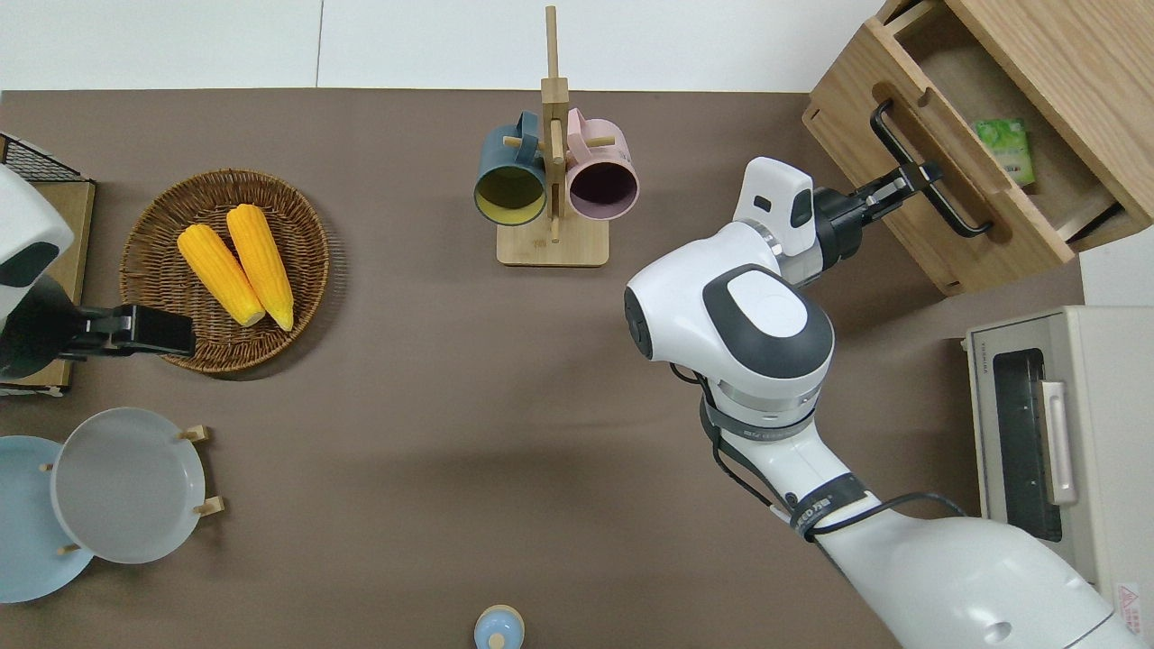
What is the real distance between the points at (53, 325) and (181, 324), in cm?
8.5
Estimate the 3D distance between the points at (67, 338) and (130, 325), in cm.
3.5
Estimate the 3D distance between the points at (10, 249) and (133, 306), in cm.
9.9
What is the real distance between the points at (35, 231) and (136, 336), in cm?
10.4
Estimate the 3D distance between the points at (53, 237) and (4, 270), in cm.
2.9
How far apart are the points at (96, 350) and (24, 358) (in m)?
0.057
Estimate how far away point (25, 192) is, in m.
0.359
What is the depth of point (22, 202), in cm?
35.5
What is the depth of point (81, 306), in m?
0.450
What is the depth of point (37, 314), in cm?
39.2
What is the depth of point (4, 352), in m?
0.380
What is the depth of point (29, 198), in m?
0.357
